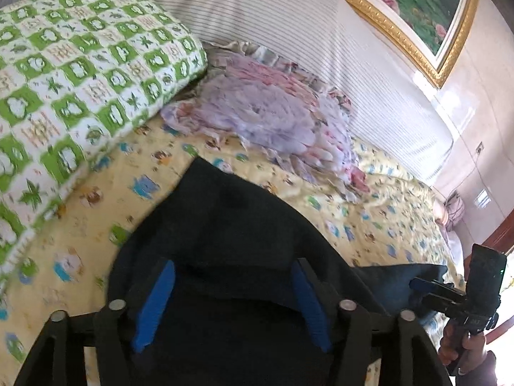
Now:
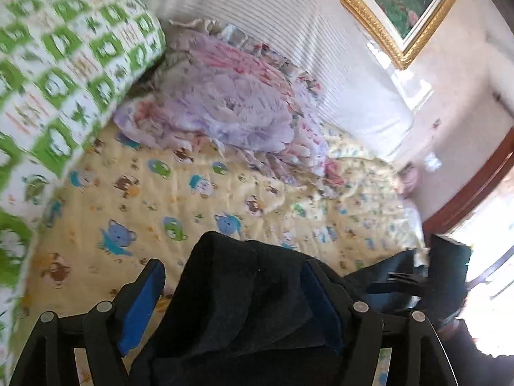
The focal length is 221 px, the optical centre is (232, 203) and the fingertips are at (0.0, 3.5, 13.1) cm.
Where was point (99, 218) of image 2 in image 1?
[135, 172]
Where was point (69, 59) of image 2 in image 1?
[127, 64]
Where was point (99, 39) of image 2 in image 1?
[150, 52]
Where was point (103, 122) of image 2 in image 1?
[150, 112]
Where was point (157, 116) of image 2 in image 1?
[195, 114]
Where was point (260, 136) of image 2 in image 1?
[283, 137]
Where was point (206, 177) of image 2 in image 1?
[228, 161]
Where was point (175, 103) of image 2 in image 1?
[210, 106]
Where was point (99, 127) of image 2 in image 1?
[147, 113]
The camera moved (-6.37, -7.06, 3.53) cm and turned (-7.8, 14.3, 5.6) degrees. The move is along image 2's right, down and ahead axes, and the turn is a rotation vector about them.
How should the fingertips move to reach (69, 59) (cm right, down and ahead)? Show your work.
In image 1: (127, 64)
Lens distortion: too large to triangulate
Depth by eye ~ 13.4 cm
Right of the camera ~ -15.8 cm
Down from the camera ~ -14.0 cm
From the fingertips = (right, down, depth) - fingertips = (-15.8, -14.0, 13.4) - (0.0, 3.5, 13.1) = (-15.8, -17.5, 0.3) cm
Between the fingers? no
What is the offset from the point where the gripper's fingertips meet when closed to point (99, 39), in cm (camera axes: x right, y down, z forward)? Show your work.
In image 1: (150, 52)
Lens distortion: too large to triangulate
Depth by eye ~ 16.1 cm
Right of the camera ~ -15.0 cm
Down from the camera ~ -18.5 cm
From the fingertips = (right, down, depth) - fingertips = (-15.0, -18.5, 16.1) - (0.0, 3.5, 13.1) = (-15.0, -22.0, 3.0) cm
Between the fingers? no
